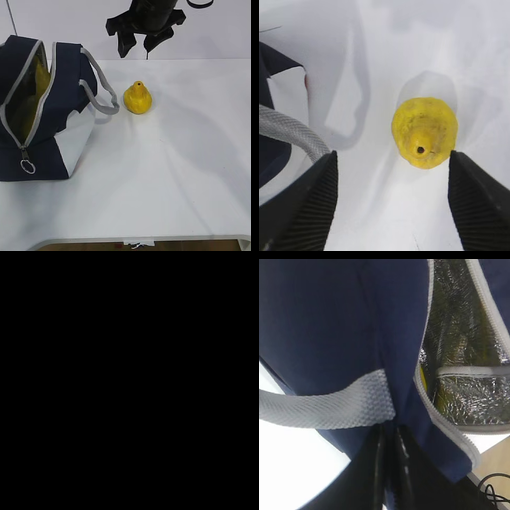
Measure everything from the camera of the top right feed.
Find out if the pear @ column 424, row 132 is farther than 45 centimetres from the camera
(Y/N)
N.
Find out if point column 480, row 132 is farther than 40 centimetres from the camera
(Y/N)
N.
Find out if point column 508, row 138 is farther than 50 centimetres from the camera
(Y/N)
N.
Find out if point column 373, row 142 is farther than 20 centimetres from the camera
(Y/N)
Y.
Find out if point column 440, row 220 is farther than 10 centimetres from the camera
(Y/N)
Y.
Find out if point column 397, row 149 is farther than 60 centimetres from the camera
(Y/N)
N.
